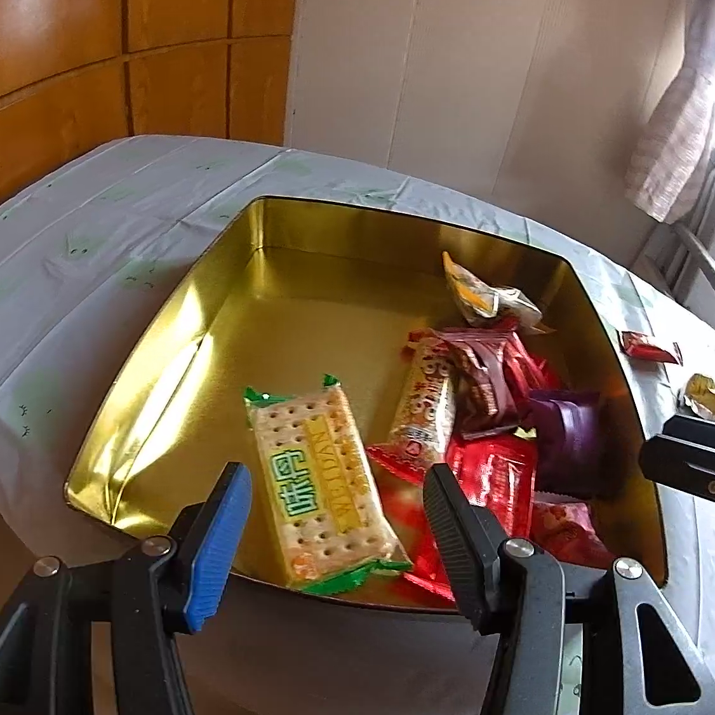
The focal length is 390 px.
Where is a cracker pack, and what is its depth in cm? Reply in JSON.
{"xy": [317, 477], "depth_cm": 17.3}
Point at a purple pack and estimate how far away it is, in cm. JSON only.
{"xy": [567, 439], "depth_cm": 19.0}
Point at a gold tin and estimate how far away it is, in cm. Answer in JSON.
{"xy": [237, 280], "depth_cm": 29.5}
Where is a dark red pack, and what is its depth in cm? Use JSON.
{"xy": [485, 373], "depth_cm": 21.0}
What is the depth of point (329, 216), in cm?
30.6
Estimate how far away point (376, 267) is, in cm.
32.6
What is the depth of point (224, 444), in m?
0.20
